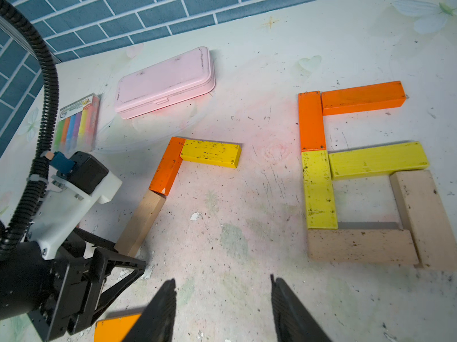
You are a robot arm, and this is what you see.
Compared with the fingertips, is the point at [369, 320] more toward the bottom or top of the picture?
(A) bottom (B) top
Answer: A
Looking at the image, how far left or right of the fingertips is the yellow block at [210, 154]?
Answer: Left by 1.3 centimetres.
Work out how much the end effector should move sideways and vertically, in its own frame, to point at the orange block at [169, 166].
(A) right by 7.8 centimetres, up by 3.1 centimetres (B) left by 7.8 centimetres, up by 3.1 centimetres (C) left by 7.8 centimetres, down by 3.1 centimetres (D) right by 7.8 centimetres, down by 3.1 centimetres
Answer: C
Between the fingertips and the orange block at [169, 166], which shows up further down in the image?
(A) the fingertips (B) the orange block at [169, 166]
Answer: A
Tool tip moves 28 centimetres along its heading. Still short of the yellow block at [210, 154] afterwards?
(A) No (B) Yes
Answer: A
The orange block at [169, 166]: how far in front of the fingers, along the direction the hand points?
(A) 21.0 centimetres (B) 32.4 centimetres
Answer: A
